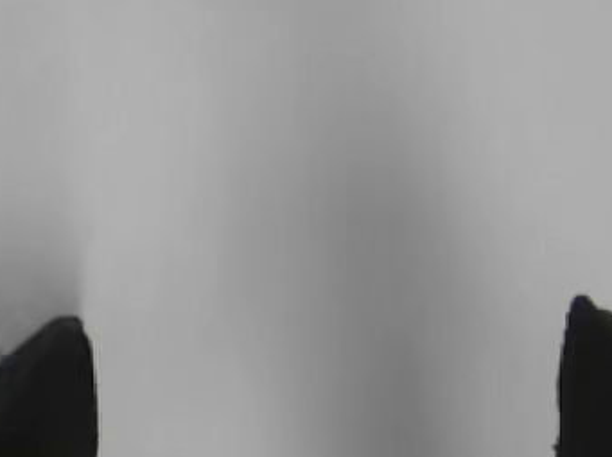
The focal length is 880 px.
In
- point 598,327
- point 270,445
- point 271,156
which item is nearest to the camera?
point 598,327

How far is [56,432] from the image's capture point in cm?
10.5

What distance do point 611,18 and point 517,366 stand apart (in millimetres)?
190

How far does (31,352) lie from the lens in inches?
4.20

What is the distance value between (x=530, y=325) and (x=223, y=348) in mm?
135

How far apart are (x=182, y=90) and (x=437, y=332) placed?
0.168m

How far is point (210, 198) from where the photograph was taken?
409mm

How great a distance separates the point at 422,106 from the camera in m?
0.426

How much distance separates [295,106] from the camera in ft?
1.395

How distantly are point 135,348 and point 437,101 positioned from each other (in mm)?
183

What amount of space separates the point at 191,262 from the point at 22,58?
13.6cm

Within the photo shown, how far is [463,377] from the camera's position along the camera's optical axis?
38.0 centimetres

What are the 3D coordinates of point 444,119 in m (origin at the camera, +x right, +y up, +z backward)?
(0.067, 0.053, -0.423)

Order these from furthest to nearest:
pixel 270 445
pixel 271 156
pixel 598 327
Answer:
pixel 271 156 → pixel 270 445 → pixel 598 327

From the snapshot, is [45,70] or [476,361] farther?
[45,70]

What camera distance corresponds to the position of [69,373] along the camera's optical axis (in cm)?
10.9

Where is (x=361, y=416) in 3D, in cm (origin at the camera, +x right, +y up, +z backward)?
(2.4, -7.9, -37.5)

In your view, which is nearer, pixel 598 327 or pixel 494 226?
pixel 598 327

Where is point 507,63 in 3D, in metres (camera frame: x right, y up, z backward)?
(0.101, 0.083, -0.434)

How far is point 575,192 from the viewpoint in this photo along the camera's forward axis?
0.409 meters

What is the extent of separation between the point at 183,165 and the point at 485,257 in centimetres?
14.6

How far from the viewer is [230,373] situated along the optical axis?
1.251ft

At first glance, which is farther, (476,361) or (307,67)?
(307,67)
